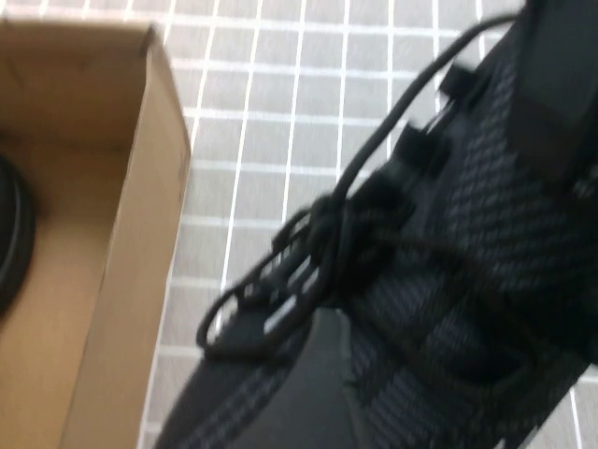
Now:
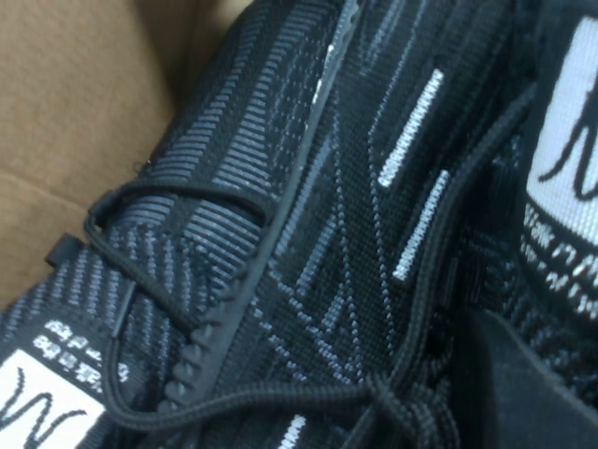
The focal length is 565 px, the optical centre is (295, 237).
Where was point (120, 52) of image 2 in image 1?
out of view
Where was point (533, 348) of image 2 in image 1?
on the gripper
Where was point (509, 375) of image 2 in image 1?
on the gripper
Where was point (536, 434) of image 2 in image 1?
on the gripper
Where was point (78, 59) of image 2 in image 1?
out of view
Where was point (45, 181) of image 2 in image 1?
out of view
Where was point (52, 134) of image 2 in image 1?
out of view
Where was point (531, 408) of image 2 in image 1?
on the gripper
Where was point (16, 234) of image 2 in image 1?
out of view
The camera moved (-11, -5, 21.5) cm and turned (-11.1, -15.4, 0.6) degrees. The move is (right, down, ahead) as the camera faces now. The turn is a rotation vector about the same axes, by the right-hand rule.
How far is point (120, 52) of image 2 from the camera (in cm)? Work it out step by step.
In image 1: out of view, so can't triangulate
Depth ≈ 22.3 cm
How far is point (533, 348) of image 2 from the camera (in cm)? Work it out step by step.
In image 1: it moves with the camera, so can't triangulate
Depth ≈ 9.6 cm
